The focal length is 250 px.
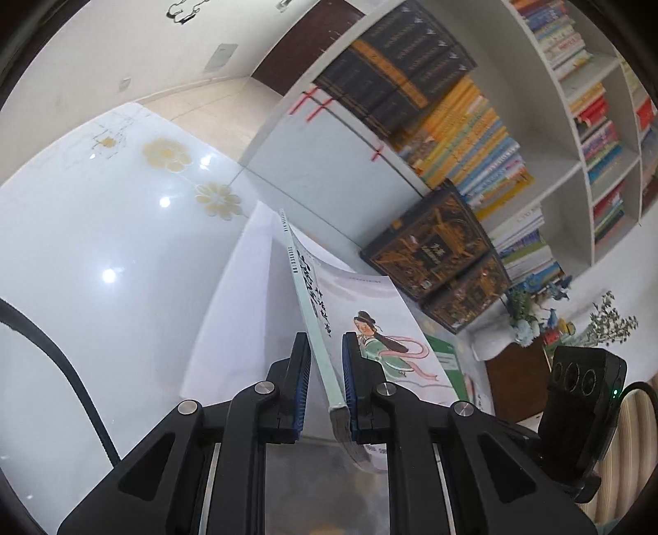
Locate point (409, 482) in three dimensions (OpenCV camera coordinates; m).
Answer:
(0.019, 0.047, 0.041)

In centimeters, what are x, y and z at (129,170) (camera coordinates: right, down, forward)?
(-25.8, -13.7, 23.8)

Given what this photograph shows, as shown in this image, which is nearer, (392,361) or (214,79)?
(392,361)

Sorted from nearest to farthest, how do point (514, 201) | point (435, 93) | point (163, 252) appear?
point (163, 252) → point (435, 93) → point (514, 201)

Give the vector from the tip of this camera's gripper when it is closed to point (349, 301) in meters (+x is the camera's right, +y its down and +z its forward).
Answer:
(0.022, -0.011, 0.102)

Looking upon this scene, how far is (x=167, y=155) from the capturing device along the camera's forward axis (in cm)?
29.8

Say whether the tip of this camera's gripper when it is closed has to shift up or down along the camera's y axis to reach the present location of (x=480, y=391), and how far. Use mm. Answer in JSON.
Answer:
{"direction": "down", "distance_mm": 324}

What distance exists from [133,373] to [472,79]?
63.7cm

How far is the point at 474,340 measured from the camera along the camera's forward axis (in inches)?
29.64

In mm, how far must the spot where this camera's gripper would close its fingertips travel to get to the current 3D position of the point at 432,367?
113

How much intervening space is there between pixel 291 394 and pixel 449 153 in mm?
513

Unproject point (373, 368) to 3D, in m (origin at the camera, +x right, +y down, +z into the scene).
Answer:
(0.019, 0.037, 0.094)

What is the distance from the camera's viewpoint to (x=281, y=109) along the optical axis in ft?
1.099

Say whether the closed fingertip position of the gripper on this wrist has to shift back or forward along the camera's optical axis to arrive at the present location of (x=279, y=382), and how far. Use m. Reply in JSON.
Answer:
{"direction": "back", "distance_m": 0.046}

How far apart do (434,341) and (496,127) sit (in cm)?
49.9

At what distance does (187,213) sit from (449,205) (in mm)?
434

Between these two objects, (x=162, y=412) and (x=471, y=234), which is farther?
(x=471, y=234)

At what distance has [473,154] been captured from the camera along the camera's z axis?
1.354 ft

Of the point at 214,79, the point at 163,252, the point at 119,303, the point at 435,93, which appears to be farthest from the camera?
the point at 214,79

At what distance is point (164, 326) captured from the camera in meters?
0.194

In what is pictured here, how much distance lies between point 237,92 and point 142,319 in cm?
337.6

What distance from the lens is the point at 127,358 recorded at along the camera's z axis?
0.506 ft

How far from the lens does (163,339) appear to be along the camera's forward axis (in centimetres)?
18.7

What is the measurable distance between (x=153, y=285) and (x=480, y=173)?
0.599 m

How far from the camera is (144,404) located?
0.144 metres

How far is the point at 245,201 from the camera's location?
36.9 centimetres

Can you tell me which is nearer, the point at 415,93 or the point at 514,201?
the point at 415,93
